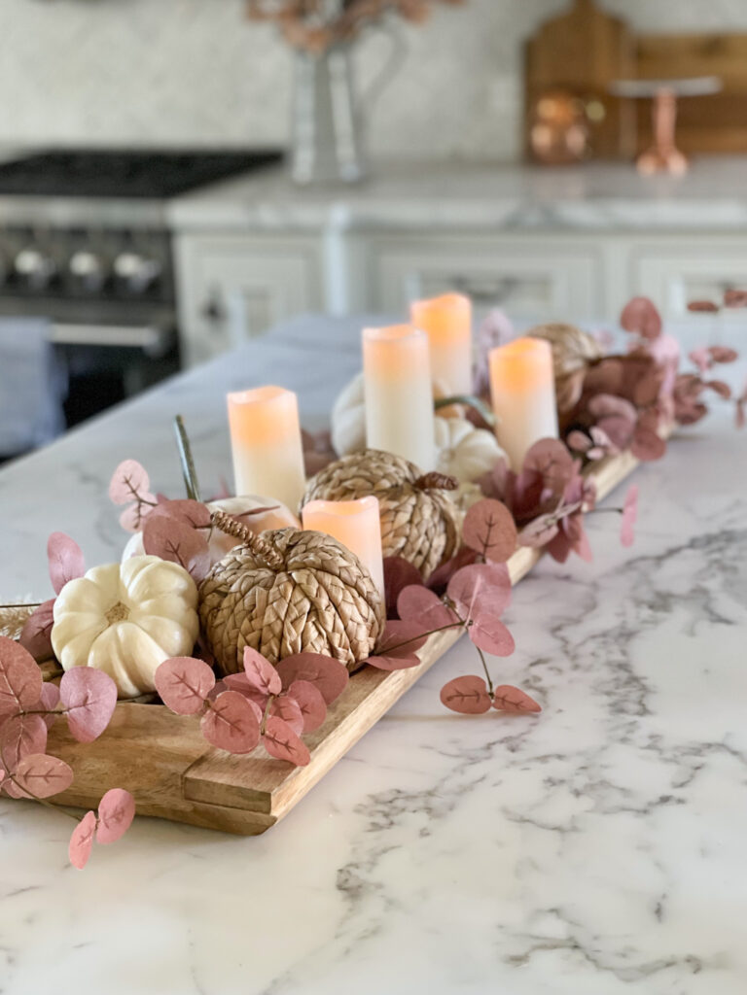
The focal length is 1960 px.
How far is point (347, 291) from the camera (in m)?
3.434
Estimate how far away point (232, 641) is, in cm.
143.7
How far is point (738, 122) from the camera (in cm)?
375.4
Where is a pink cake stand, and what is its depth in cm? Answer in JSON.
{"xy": [664, 117], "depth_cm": 366.2}
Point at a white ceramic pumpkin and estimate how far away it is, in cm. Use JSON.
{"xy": [231, 508], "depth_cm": 156.4}
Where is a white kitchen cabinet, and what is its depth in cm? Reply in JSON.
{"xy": [489, 274], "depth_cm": 336.0}
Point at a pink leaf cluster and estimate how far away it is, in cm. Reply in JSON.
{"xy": [255, 701], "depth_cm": 138.4}
